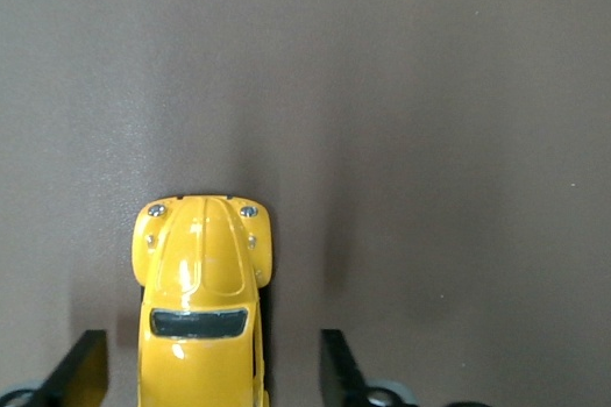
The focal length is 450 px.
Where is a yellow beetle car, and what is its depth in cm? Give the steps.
Location: (200, 247)
Edge pixels: (140, 322), (260, 322)
Apparent size = 260 - 140 = 120 px
Physical size ≈ 3.6 cm
Distance from the camera = focal length · physical size / apparent size = 450 · 3.6 / 120 = 13.5 cm
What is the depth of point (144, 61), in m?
0.164
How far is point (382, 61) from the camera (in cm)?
16.5
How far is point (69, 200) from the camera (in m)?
0.164
